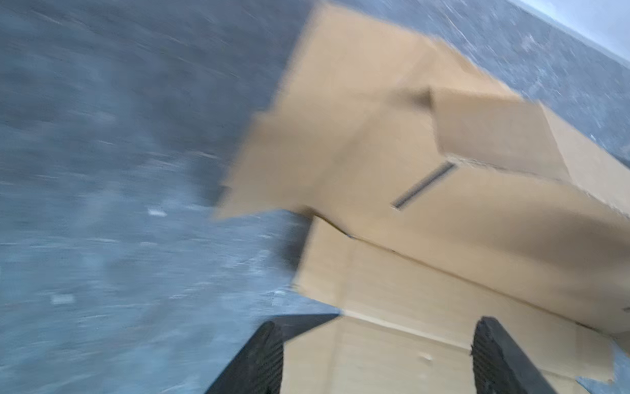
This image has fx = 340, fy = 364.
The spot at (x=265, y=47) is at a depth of 26 cm.
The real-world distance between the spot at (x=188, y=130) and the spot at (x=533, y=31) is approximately 46 cm.
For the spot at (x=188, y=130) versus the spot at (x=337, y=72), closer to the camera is the spot at (x=337, y=72).
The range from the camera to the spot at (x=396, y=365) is 26 cm.
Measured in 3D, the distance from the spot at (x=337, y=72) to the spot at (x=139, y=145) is 15 cm.
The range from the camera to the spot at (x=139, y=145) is 22 cm.
